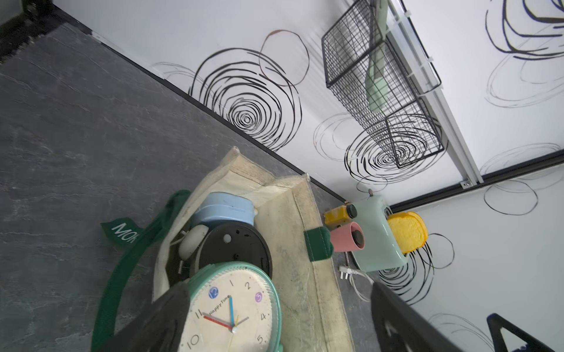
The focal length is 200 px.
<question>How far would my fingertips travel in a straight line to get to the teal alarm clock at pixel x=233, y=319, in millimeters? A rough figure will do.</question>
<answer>Approximately 158 mm</answer>
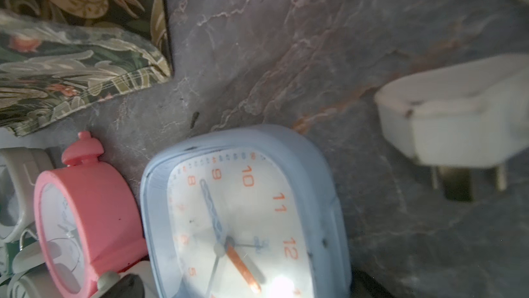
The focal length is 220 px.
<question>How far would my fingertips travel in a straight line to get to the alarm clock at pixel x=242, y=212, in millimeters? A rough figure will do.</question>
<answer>Approximately 31 mm</answer>
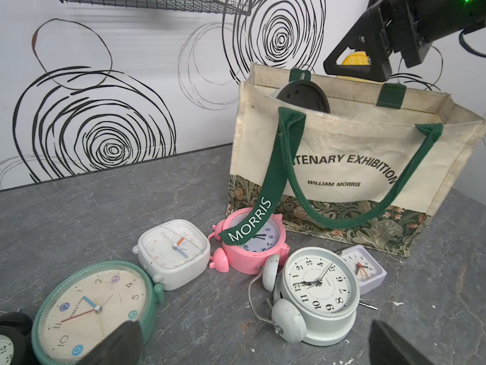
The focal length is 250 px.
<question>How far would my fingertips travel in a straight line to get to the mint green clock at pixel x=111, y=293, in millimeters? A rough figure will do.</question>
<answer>Approximately 294 mm</answer>
